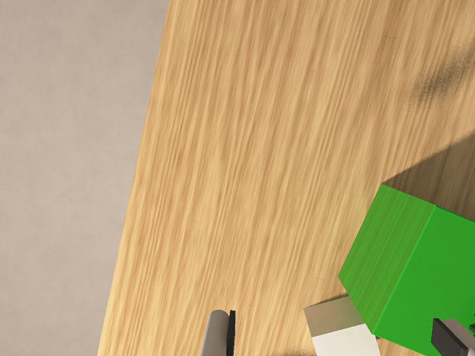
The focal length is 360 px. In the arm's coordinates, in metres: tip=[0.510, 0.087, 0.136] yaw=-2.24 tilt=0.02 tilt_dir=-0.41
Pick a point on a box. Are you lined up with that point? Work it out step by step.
Box: pixel (411, 269)
Spot straight below the gripper: (288, 218)
Error right in the picture: about 0.066 m
Error up in the picture: about -0.006 m
Picture right, in the arm's axes = (cos(yaw), sin(yaw)) = (cos(-2.24), sin(-2.24)) = (-0.620, -0.784)
Picture up, in the arm's axes = (-sin(yaw), cos(yaw)) = (0.784, -0.620)
Move = error right * picture right + error up * picture up = 0.066 * (-0.620, -0.784) + (-0.006) * (0.784, -0.620) = (-0.046, -0.048) m
Target = tip + move = (0.510, 0.087) + (-0.046, -0.048) = (0.464, 0.039) m
Length of the move = sqrt((-0.046)^2 + (-0.048)^2) = 0.066 m
Lined up (within 0.02 m)? 0.066 >= 0.02, so no
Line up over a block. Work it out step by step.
Block: pixel (340, 330)
Spot straight below the gripper: (288, 218)
Error right in the picture: about 0.038 m
Error up in the picture: about -0.074 m
Picture right, in the arm's axes = (cos(yaw), sin(yaw)) = (cos(-2.24), sin(-2.24)) = (-0.620, -0.784)
Picture up, in the arm's axes = (-sin(yaw), cos(yaw)) = (0.784, -0.620)
Move = error right * picture right + error up * picture up = 0.038 * (-0.620, -0.784) + (-0.074) * (0.784, -0.620) = (-0.082, 0.016) m
Target = tip + move = (0.510, 0.087) + (-0.082, 0.016) = (0.428, 0.103) m
Length of the move = sqrt((-0.082)^2 + 0.016^2) = 0.084 m
Lined up before moving (within 0.02 m)? 0.084 >= 0.02, so no
